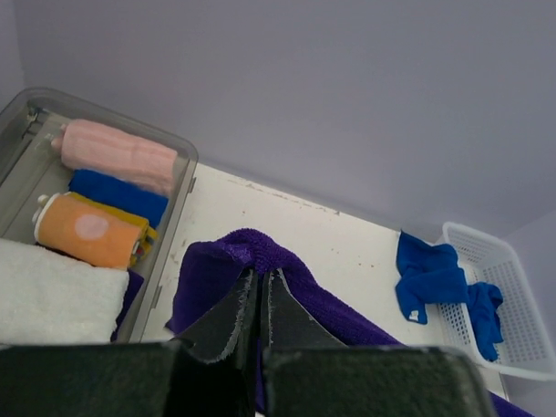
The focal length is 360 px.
- What's the z-distance of the spot at (x=287, y=22) from the camera?
[A] 35 centimetres [B] 53 centimetres
- B
- Is the distance from the camera to the spot at (x=533, y=123) smaller than the distance from the camera to the spot at (x=303, y=366)?
[A] No [B] Yes
- A
- Tell me the distance from the viewpoint to the spot at (x=486, y=340).
[A] 80 centimetres [B] 171 centimetres
- A
- Please tell me the depth of the spot at (x=310, y=133) as seen from the camera.
[A] 123 centimetres [B] 70 centimetres [C] 382 centimetres [D] 217 centimetres
- B
- Depth reading at the spot at (x=78, y=196)?
[A] 27 centimetres [B] 57 centimetres
- B
- How far apart, point to point, are the spot at (x=310, y=133) and the spot at (x=486, y=340)?
[A] 62 centimetres [B] 32 centimetres
- A
- Is the spot at (x=414, y=324) out past 50 centimetres from the camera?
[A] Yes [B] No
- A
- Estimate the distance that separates the spot at (x=303, y=366) and the spot at (x=287, y=22).
[A] 30 centimetres [B] 58 centimetres
- B
